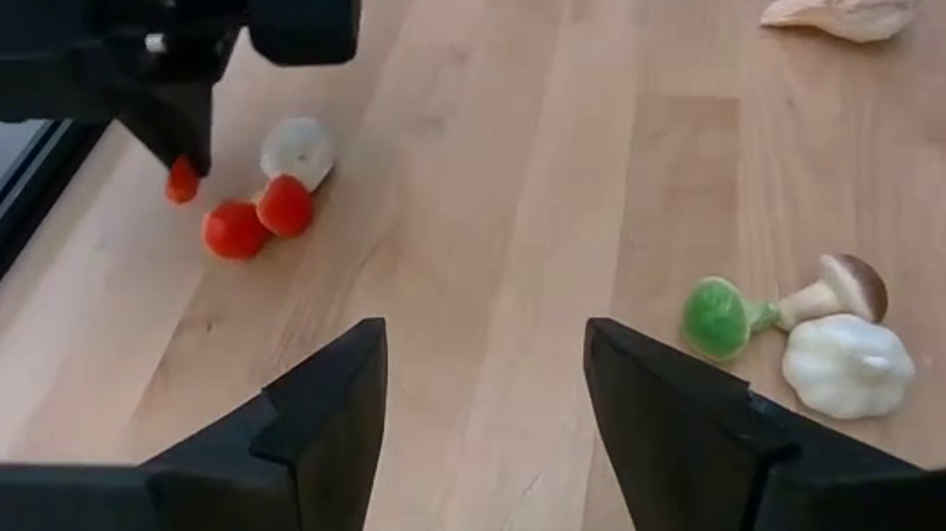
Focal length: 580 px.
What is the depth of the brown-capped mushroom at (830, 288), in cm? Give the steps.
Actual size ≈ 2.1 cm
Edges: (828, 255), (833, 312)
Size in the image = √((833 - 828)² + (312 - 255)²) = 57 px
Depth = focal length × actual size / size in the image = 580 × 2.1 / 57 = 21.4 cm
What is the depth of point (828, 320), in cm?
20.0
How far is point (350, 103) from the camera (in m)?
0.328
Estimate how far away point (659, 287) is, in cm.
24.0
